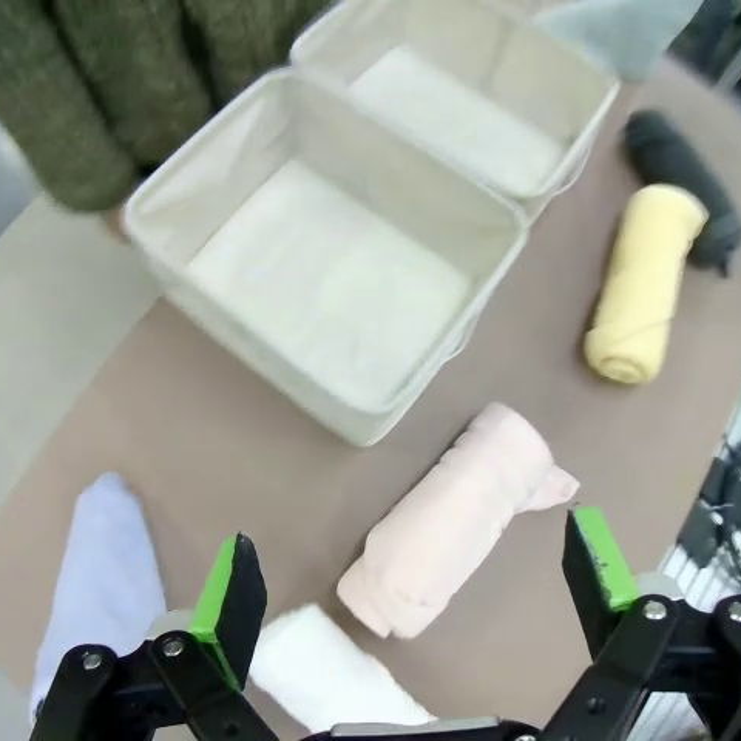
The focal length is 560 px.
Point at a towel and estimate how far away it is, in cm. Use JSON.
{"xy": [496, 474], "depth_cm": 45.3}
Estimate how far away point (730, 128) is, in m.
0.654
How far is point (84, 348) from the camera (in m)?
1.439
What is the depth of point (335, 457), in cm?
52.5
